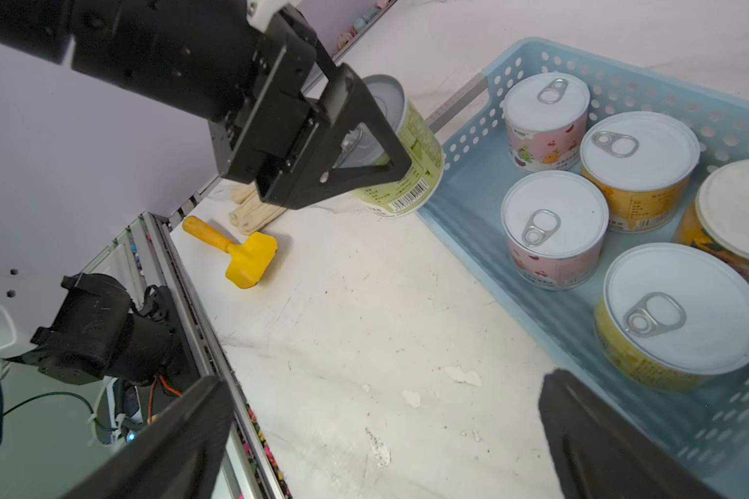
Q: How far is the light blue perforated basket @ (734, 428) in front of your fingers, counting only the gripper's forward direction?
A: About 0.043 m.
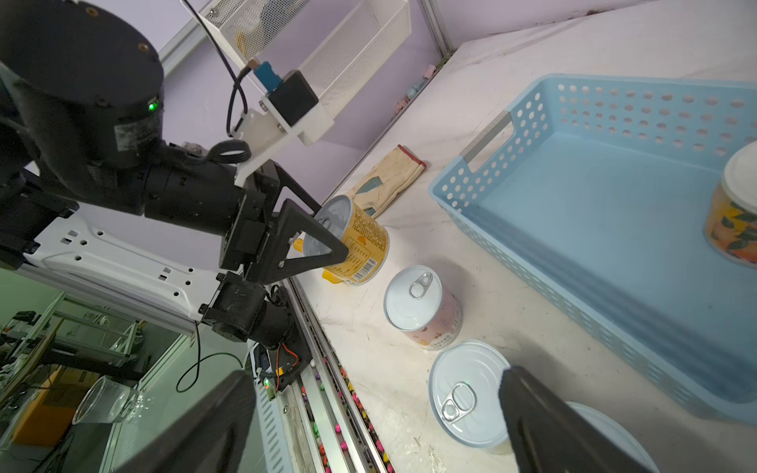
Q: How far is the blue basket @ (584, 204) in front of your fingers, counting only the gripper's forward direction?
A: About 0.226 m.
